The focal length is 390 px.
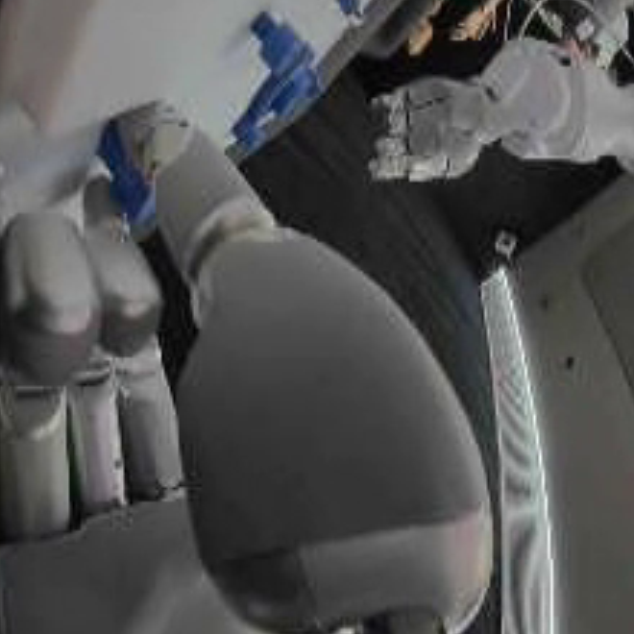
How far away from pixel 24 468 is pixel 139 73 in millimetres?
86

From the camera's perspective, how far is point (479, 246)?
2.938 m

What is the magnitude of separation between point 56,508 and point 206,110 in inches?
5.64

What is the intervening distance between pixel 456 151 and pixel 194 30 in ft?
1.404

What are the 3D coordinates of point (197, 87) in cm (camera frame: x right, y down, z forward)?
(-4.0, -6.6, 12.5)

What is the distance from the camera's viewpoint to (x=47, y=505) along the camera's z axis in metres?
0.080

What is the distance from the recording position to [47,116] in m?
0.059

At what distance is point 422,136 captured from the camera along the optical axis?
0.461 meters

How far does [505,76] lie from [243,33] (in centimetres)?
40.0

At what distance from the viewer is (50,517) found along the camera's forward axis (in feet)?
0.264

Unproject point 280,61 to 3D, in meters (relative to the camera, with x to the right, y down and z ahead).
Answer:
(-0.008, -0.064, 0.113)

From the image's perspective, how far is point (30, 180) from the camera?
91mm

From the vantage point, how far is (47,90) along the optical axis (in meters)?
0.055

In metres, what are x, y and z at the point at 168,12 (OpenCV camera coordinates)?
(-0.029, -0.053, 0.068)

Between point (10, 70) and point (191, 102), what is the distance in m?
0.084

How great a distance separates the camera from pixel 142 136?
93 mm

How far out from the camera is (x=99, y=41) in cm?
5.5
